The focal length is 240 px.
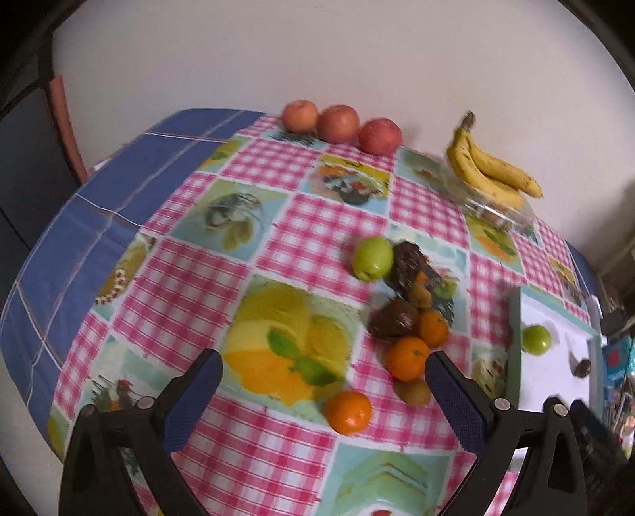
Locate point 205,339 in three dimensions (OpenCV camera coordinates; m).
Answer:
(-0.103, 0.053, 0.194)

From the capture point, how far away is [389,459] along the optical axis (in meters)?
0.159

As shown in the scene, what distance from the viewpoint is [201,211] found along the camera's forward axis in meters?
0.269

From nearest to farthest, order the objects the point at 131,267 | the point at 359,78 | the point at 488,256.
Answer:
the point at 131,267
the point at 488,256
the point at 359,78

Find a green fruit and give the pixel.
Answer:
[536, 338]

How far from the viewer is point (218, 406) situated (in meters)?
0.167

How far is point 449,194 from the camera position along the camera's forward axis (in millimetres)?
330

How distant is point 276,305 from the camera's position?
0.221 metres

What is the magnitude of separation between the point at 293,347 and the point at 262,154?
0.966 feet

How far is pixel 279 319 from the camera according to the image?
21.5 cm

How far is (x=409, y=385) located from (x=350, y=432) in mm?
64

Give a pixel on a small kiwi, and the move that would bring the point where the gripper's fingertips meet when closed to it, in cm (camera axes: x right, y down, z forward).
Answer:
(415, 392), offset (7.8, 5.8, 4.5)

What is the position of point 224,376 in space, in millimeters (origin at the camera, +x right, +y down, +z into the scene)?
(-81, 82, 181)

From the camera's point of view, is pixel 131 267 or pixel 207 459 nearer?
pixel 207 459

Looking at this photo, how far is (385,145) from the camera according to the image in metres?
0.358

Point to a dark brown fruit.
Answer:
(582, 367)

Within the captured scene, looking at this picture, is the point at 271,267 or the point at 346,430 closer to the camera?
the point at 346,430

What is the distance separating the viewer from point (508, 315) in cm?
24.1

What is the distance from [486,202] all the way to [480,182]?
0.111 ft

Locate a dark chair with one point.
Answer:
[36,131]

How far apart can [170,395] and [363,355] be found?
0.170 metres
